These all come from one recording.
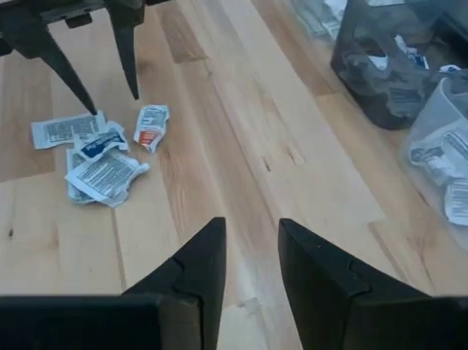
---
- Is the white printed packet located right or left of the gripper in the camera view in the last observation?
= left
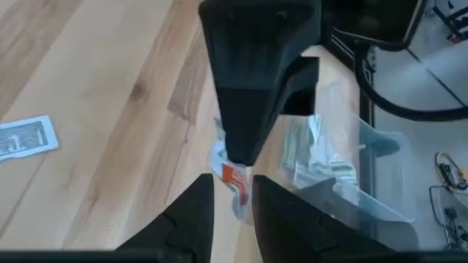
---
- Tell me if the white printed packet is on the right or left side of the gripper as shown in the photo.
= left
